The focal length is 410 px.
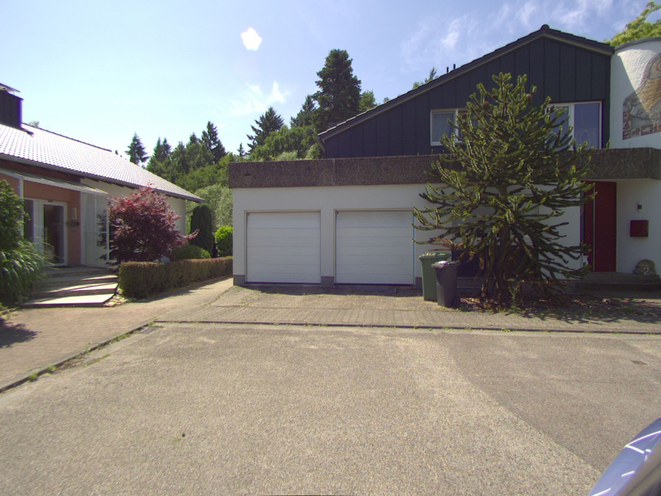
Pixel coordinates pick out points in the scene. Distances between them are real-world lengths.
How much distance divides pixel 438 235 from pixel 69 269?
10694 millimetres

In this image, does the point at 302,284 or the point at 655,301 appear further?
the point at 302,284

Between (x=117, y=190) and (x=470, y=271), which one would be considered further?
(x=117, y=190)

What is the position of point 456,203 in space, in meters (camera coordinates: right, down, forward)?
(3.25, -1.10, 10.81)

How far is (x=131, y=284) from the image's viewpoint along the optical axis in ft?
34.1

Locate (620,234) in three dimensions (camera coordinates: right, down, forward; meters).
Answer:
(8.22, -0.38, 12.10)

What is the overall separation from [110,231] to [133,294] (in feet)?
12.2

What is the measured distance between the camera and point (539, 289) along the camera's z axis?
965 centimetres

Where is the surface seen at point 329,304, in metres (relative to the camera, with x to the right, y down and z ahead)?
(-0.02, 1.21, 9.15)

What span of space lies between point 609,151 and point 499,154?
3.99 meters

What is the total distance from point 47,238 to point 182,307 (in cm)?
666

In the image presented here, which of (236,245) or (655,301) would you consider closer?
(655,301)

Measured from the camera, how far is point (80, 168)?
13.3 meters

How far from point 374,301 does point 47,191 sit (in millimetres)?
10761

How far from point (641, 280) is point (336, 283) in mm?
7858

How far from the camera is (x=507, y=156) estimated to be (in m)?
9.12

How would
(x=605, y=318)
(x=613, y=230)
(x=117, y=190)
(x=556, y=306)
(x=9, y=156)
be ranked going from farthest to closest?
1. (x=117, y=190)
2. (x=613, y=230)
3. (x=9, y=156)
4. (x=556, y=306)
5. (x=605, y=318)

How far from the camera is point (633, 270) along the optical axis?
11782 mm

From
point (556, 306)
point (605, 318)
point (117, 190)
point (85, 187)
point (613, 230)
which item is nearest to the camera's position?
point (605, 318)

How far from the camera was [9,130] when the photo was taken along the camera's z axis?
551 inches

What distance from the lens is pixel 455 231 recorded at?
36.5 ft

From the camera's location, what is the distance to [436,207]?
9.51 meters

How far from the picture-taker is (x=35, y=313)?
808 centimetres
